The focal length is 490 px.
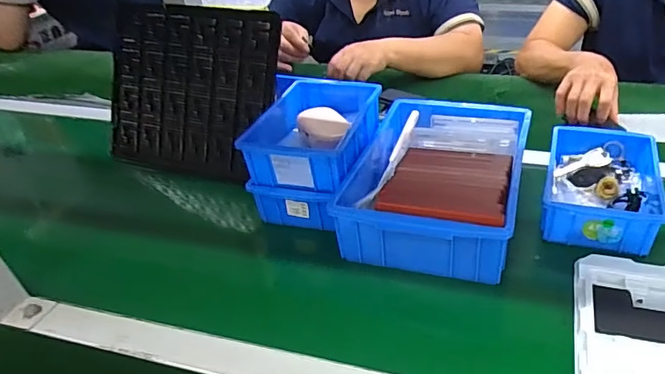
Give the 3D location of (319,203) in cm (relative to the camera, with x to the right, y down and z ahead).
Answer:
(-1.4, 2.2, 62.4)

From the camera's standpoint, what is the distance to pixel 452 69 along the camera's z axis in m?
1.01

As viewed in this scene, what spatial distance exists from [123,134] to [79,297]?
0.28 m

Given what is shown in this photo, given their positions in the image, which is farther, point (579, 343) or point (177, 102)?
point (177, 102)

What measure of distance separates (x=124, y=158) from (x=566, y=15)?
2.895 ft

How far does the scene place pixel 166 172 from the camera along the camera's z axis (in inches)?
34.78

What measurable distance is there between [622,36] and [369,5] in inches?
21.34

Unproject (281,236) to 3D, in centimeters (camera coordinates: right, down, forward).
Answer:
(-6.7, 6.8, 67.4)

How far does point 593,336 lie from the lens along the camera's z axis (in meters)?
0.43

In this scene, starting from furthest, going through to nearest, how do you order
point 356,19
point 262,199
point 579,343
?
point 356,19 → point 262,199 → point 579,343

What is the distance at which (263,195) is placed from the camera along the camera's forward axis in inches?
25.13

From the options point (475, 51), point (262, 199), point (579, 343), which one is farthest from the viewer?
point (475, 51)

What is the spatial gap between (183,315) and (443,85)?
68.7 centimetres

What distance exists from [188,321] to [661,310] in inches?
33.11

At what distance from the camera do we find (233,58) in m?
0.76

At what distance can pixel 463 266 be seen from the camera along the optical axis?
521mm

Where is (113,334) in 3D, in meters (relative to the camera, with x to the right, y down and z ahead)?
(-0.228, 0.158, 0.539)

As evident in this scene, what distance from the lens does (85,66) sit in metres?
1.20

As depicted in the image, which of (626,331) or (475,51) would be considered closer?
(626,331)

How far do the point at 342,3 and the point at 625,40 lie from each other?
2.015 feet

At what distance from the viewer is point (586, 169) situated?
25.03 inches

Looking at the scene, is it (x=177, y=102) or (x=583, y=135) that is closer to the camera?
(x=583, y=135)

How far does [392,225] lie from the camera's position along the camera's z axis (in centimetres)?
53.2
